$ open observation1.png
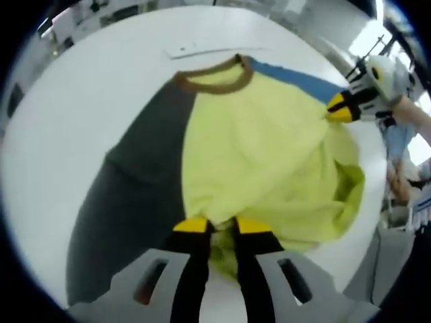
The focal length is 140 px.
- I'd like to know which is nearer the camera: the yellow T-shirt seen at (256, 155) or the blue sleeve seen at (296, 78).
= yellow T-shirt
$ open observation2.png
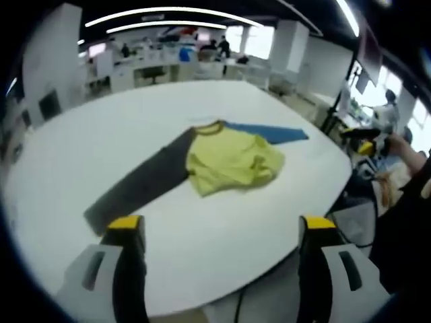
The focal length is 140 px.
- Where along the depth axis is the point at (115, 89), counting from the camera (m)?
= 1.584
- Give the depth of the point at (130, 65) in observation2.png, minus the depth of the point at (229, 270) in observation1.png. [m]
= 1.610
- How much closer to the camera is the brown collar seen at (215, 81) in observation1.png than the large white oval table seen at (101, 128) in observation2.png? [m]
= 0.279
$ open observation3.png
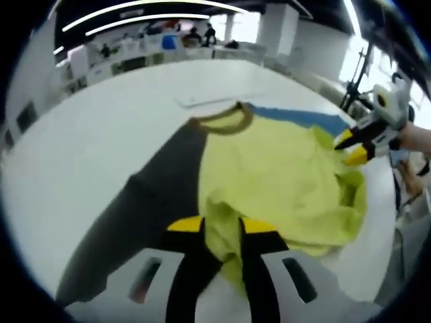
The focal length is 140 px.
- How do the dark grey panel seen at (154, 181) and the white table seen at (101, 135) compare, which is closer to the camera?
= dark grey panel
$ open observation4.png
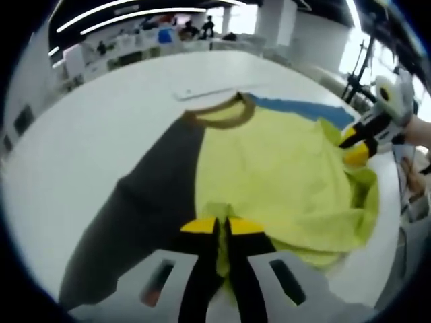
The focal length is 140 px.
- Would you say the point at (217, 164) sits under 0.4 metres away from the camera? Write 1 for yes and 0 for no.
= 1
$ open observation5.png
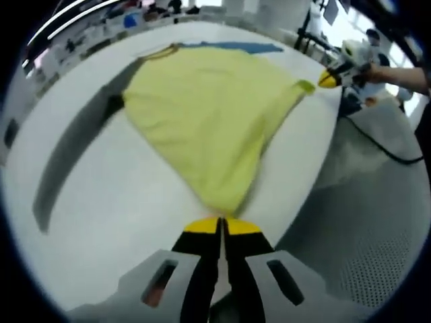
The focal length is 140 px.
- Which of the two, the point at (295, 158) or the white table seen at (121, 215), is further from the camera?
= point at (295, 158)
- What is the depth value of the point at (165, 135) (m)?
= 0.168
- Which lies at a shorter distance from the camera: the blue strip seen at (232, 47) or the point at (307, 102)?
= point at (307, 102)
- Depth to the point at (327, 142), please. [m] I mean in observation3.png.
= 0.225
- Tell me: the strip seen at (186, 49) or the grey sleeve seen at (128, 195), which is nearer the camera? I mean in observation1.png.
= grey sleeve
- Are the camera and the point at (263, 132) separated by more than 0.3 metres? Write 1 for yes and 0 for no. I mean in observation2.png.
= 1
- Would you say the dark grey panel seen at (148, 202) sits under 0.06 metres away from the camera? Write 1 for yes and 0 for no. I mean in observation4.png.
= 0
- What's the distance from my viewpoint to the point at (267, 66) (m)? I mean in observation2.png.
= 2.484
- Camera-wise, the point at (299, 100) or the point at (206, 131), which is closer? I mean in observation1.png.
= point at (206, 131)
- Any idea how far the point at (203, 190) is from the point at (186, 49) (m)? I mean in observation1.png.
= 0.267
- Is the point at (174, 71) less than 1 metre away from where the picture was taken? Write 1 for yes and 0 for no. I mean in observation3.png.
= 1
